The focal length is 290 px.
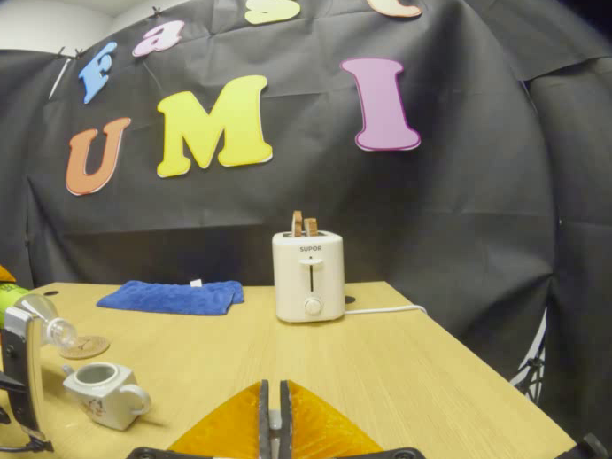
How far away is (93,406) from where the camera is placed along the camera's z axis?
14.9cm

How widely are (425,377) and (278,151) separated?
676mm

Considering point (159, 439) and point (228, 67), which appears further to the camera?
point (228, 67)

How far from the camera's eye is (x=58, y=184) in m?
0.930

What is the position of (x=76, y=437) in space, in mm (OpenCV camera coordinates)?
(-203, 199, 127)

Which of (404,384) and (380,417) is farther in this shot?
(404,384)

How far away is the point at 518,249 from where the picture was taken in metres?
0.644

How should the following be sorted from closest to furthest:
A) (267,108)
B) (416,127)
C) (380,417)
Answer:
1. (380,417)
2. (416,127)
3. (267,108)

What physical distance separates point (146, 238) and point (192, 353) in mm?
609

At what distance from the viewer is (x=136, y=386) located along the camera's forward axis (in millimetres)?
180

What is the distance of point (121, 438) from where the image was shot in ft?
0.486

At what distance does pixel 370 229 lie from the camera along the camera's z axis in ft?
2.473

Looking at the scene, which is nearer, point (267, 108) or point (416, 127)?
point (416, 127)

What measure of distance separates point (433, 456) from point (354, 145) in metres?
0.725

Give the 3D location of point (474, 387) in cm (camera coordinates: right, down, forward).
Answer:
(19.3, 18.1, 23.5)

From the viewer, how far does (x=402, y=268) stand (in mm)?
757

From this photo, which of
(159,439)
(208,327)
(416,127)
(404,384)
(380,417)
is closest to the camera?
(159,439)

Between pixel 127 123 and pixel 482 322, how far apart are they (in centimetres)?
137.4

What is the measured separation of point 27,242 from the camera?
3.103ft

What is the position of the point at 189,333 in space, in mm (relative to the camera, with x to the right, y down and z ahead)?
(-197, 196, 438)

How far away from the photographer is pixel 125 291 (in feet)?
2.158

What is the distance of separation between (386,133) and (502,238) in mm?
433

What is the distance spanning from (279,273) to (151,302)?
1.052ft
